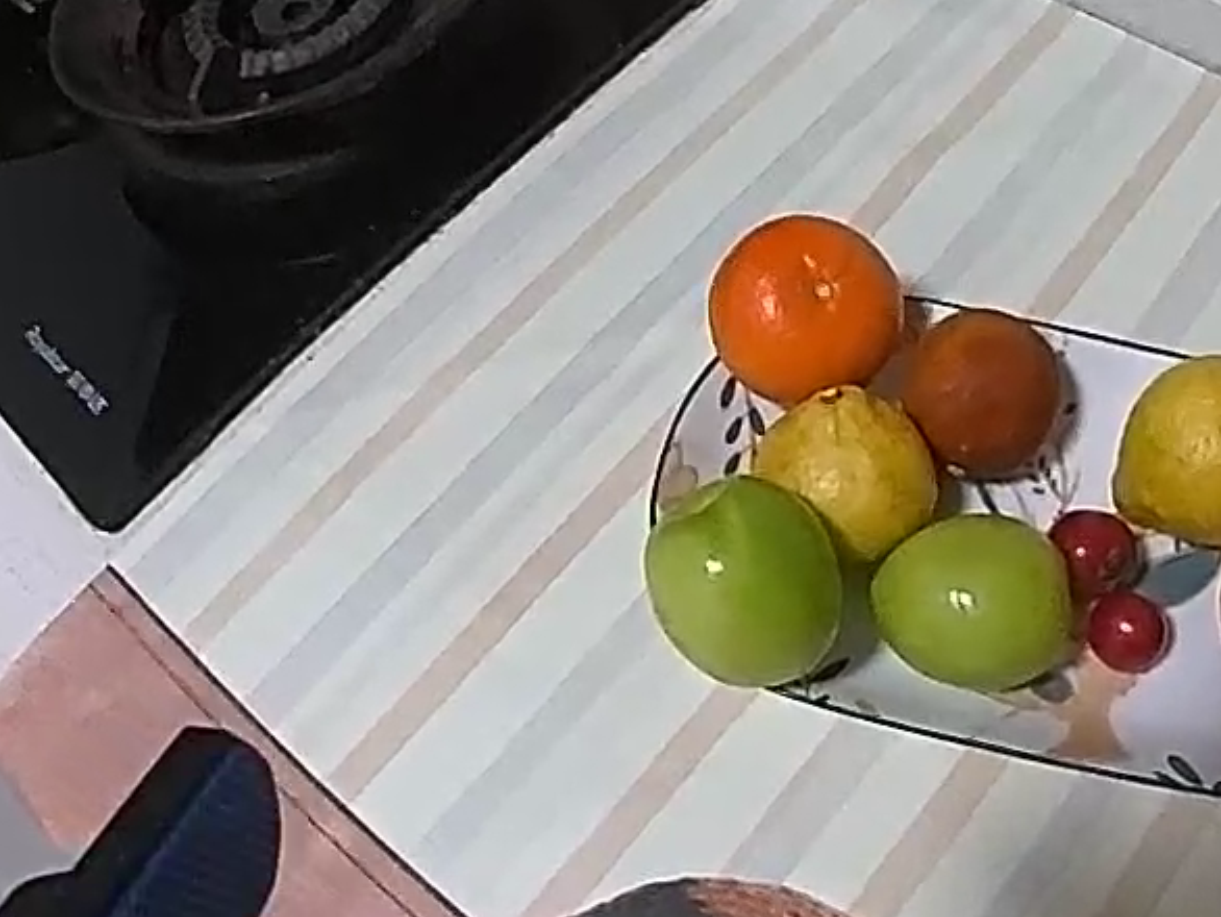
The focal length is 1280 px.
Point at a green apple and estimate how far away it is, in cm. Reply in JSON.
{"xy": [746, 582], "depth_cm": 34.8}
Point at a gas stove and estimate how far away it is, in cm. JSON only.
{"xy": [155, 73], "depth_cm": 56.2}
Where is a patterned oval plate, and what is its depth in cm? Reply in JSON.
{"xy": [1186, 722], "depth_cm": 38.5}
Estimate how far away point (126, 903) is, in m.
0.083
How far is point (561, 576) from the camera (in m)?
0.434
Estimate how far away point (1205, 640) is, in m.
0.401
